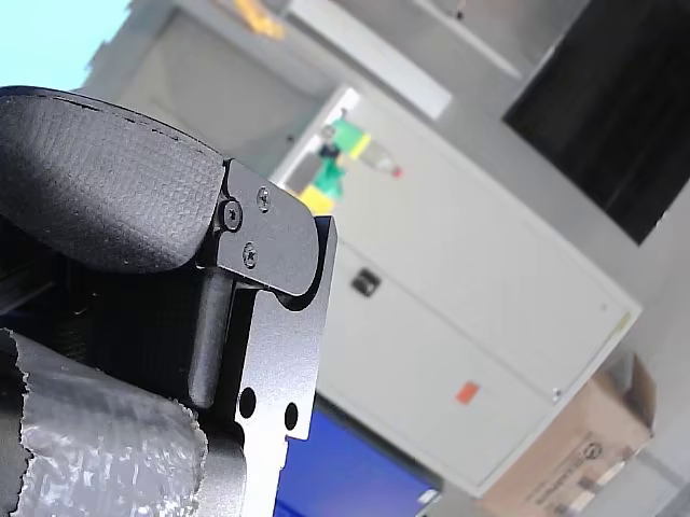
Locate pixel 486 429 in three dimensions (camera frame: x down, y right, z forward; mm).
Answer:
(520, 456, 1889)

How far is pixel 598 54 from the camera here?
1915 mm

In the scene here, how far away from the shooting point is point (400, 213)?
184.3 centimetres

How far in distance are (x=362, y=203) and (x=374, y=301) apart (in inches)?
9.27

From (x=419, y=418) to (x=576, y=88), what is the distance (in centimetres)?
94.7

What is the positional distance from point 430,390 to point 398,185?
0.51m

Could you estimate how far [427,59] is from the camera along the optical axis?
1.95 meters

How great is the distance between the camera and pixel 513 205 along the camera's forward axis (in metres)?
1.86

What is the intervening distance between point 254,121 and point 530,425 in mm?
1030

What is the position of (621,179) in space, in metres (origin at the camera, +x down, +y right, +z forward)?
(-0.124, 0.846, 1.957)

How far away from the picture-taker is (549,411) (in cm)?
188.7

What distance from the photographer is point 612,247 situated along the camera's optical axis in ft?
6.61

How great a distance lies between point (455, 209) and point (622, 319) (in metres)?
0.55

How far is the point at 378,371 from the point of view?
6.157ft

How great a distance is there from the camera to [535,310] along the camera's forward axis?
1.88m

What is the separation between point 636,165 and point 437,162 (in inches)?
23.49

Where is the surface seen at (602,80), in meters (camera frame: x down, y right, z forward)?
(-0.390, 0.788, 1.927)

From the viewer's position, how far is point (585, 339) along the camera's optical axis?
188.5cm
